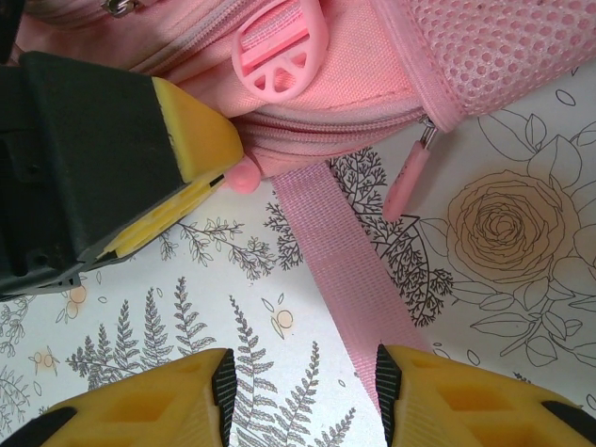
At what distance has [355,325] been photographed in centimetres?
14.0

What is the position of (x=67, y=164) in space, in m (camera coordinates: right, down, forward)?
(-0.060, -0.016, 0.096)

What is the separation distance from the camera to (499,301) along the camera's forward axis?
0.124m

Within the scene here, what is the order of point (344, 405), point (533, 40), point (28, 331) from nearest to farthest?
point (533, 40) → point (344, 405) → point (28, 331)

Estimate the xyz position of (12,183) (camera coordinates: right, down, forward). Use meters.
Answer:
(-0.078, -0.011, 0.100)

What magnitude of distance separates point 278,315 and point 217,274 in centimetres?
3.5

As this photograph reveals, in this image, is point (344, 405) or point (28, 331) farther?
point (28, 331)

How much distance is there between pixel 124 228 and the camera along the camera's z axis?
103 mm

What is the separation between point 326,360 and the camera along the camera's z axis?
14.5 cm

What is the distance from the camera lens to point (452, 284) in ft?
0.428

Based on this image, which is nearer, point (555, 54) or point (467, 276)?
point (555, 54)

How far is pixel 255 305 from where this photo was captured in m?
0.160

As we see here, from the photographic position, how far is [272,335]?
0.155 m

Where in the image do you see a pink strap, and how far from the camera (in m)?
[346, 280], 0.142 m

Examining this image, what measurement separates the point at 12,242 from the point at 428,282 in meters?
0.130

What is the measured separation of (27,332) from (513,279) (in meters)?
0.254

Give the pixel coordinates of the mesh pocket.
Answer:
(496,45)

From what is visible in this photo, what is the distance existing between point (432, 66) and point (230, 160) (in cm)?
7.0

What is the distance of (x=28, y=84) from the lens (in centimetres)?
9.7
